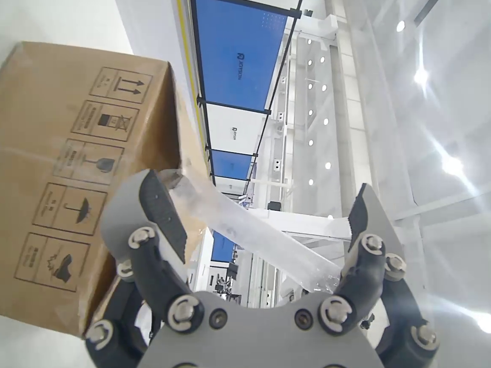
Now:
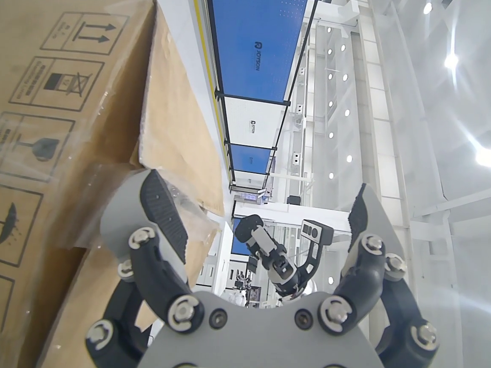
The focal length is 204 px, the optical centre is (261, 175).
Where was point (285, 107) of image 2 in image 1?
[265, 115]
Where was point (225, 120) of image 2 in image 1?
[207, 126]
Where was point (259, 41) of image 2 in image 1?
[242, 53]
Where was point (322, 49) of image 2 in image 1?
[303, 59]
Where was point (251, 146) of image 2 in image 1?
[233, 153]
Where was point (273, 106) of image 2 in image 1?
[254, 114]
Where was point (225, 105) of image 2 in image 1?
[207, 112]
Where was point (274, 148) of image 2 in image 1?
[255, 154]
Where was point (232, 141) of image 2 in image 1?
[213, 147]
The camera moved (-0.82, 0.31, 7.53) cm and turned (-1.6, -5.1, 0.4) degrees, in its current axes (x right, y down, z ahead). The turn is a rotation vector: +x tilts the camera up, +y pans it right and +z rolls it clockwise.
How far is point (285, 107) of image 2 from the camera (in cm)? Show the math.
Match in image 1: (265, 115)
Lens distortion: small
With the camera's turn undone = (265, 115) rotated by (1.6, 5.1, -0.4) degrees = (283, 108)
Disparity in x = 283 - 285 = -2 px, too small to triangulate
Estimated depth ≈ 326.0 cm
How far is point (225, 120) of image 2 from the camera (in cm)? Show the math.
Match in image 1: (207, 126)
Lens distortion: small
With the camera's turn undone = (207, 126) rotated by (1.6, 5.1, -0.4) degrees = (225, 121)
Disparity in y = 121 - 120 = 1 px, too small to triangulate
Estimated depth ≈ 368.3 cm
